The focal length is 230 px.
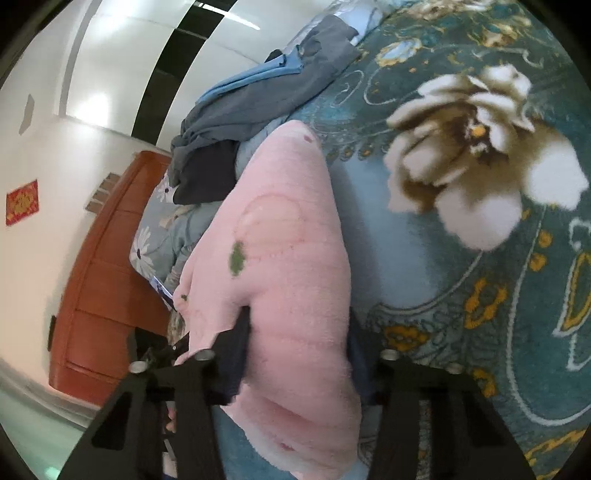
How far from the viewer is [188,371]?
67 millimetres

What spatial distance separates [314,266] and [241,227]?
52mm

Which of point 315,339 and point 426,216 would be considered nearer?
point 315,339

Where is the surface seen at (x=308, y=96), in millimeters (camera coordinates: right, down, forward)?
(26, -285, 339)

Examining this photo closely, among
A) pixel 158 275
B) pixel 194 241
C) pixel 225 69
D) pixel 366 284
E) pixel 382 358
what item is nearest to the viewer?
pixel 382 358

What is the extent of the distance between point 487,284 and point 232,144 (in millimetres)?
532

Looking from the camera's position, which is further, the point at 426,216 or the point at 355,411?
the point at 426,216

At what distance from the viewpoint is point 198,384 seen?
2.40 inches

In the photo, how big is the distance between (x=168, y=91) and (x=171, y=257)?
1.445 meters

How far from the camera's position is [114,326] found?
731 millimetres

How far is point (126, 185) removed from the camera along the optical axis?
3.745 ft

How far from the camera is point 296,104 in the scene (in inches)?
14.37

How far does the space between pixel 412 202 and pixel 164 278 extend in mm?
972

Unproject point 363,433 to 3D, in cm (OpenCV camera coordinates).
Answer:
(4.2, 11.0, 10.1)

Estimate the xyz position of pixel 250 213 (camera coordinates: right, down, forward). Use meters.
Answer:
(-0.026, -0.024, 0.133)

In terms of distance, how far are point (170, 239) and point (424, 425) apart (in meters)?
0.852

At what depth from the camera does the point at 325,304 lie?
0.101 m

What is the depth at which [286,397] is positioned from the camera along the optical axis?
0.085 metres

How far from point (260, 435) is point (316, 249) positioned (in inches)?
4.10

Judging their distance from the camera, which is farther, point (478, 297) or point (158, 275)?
point (158, 275)

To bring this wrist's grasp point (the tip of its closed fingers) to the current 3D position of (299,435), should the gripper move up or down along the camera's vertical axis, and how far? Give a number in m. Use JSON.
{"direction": "down", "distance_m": 0.048}

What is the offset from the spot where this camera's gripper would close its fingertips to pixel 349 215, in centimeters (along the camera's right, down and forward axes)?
(4.4, -6.7, 4.9)

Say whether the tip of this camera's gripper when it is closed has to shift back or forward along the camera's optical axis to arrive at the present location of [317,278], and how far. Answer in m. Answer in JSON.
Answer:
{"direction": "back", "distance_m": 0.022}

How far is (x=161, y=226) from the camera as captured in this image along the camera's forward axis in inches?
32.20

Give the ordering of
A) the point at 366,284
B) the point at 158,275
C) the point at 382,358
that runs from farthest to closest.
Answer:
the point at 158,275
the point at 366,284
the point at 382,358

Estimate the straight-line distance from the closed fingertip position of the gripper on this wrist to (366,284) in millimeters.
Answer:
51

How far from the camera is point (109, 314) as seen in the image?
74.0cm
